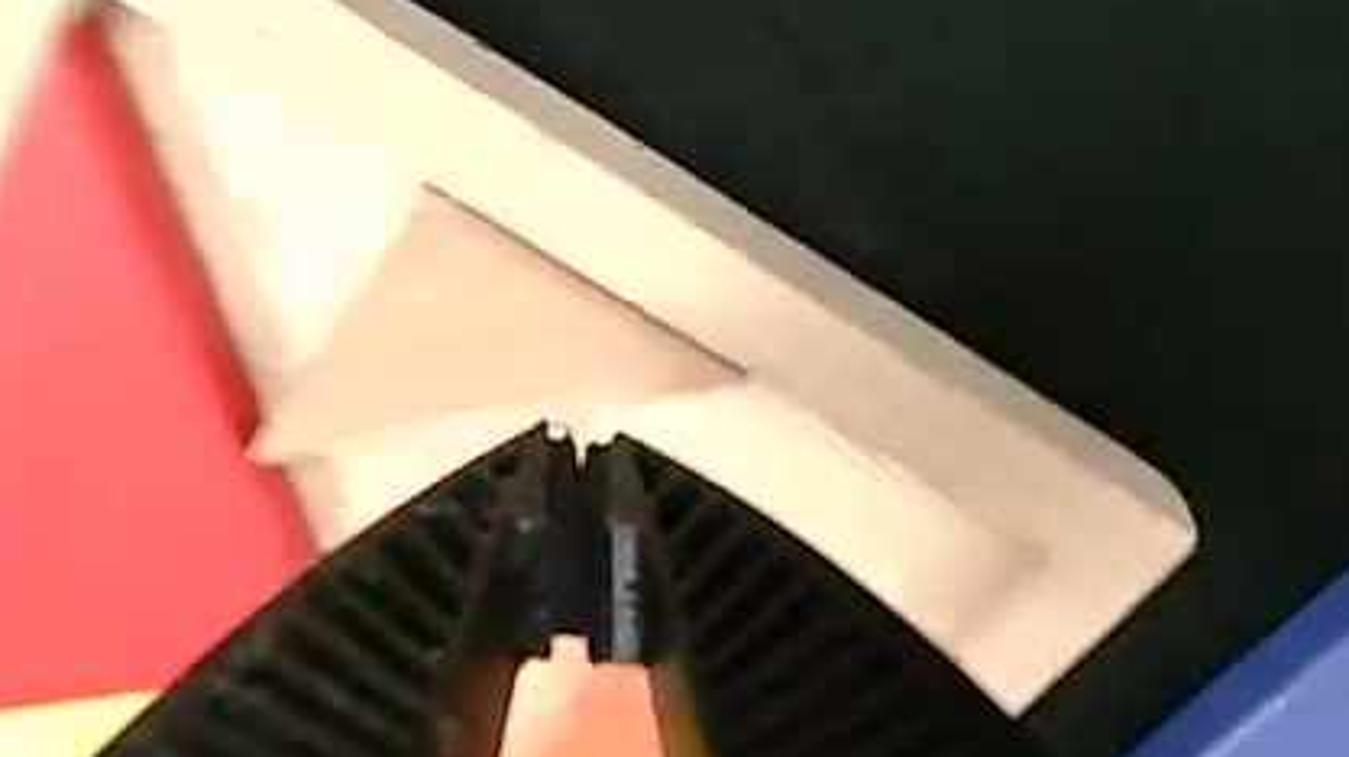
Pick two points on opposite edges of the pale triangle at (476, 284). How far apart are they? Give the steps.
Physical size ≈ 2.0 cm
Opposite edges: (465, 208), (495, 410)
Apparent size = √((495 - 465)² + (410 - 208)²) = 204 px
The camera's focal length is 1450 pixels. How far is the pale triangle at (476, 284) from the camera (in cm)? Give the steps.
Depth = focal length × physical size / apparent size = 1450 × 2.0 / 204 = 14.2 cm
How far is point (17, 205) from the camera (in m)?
0.131
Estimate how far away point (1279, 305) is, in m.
0.137
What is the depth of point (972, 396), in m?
0.137
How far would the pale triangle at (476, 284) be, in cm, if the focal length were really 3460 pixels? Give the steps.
Depth = focal length × physical size / apparent size = 3460 × 2.0 / 204 = 33.9 cm
